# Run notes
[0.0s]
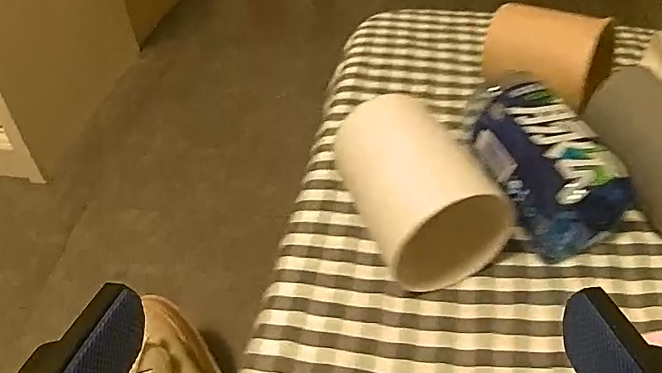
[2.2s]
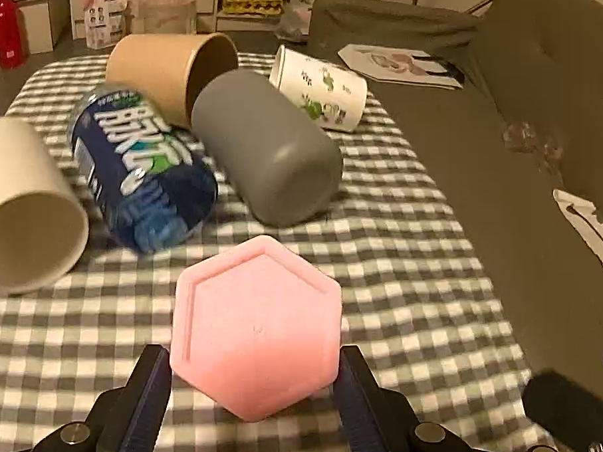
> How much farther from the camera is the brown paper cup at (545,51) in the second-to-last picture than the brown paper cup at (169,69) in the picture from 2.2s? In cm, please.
6.3
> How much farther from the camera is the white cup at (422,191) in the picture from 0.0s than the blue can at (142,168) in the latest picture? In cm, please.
4.3
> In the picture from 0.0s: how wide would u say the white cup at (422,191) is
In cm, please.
6.7
